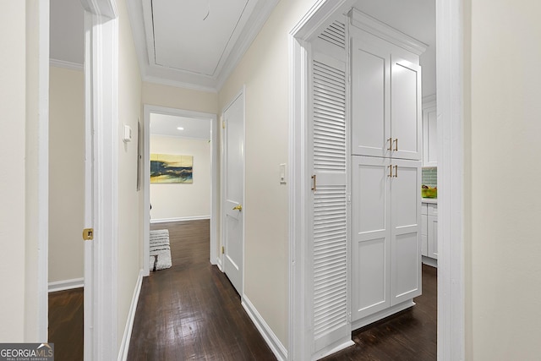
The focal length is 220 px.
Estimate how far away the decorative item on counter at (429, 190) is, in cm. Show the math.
Edge pixels: (421, 191), (437, 191)
True size: about 26.0 cm
Apparent size = 437 - 421 = 16 px
Depth = focal length * true size / apparent size = 220 * 26.0 / 16 = 357.5 cm
